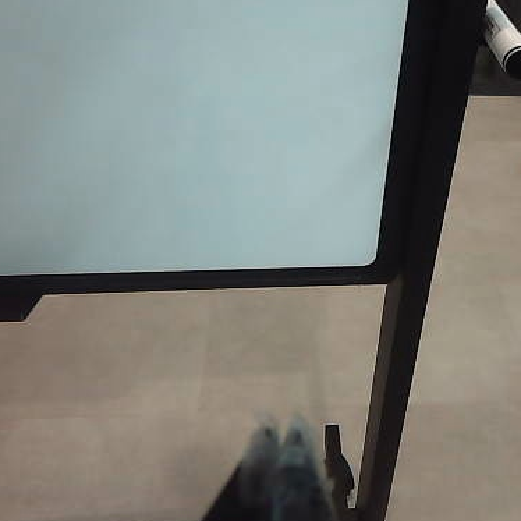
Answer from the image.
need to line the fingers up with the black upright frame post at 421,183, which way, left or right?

Right, that's it.

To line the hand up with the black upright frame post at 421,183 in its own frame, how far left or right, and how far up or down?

It's 5.2 centimetres to the right and 10.7 centimetres down.

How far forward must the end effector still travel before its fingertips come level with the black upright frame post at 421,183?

25.9 centimetres along the approach axis.

